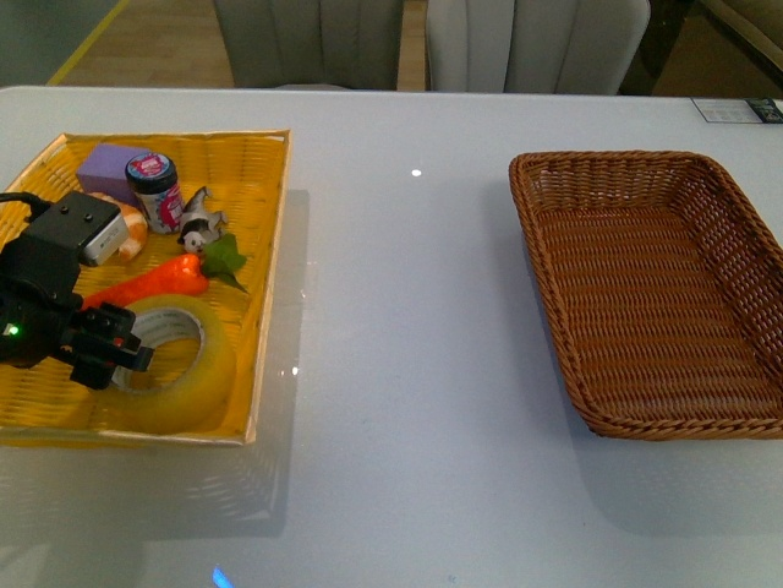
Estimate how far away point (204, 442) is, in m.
0.365
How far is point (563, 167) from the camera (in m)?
0.567
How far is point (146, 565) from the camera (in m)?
0.359
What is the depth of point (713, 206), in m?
0.551
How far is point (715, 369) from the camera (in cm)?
44.4
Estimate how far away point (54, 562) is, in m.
0.354
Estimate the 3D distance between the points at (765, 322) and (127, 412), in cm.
58.3
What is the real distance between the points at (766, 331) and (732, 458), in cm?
13.7
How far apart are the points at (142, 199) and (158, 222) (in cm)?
3.0
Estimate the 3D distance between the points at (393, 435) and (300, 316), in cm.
15.8
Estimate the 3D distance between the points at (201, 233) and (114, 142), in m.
0.195
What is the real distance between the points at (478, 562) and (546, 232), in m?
0.349
